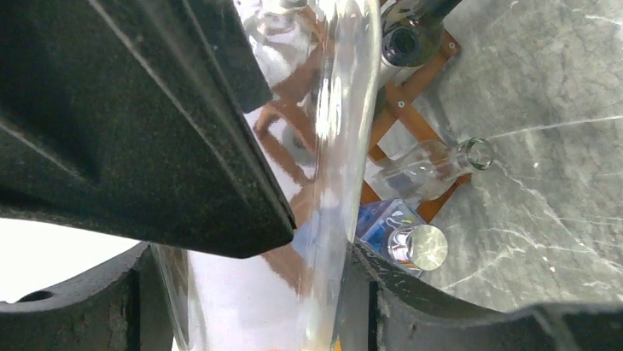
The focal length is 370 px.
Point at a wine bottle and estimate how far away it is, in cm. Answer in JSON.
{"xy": [406, 59], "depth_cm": 28.8}
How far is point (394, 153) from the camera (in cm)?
44.4
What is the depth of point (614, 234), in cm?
27.0
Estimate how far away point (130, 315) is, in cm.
9.1
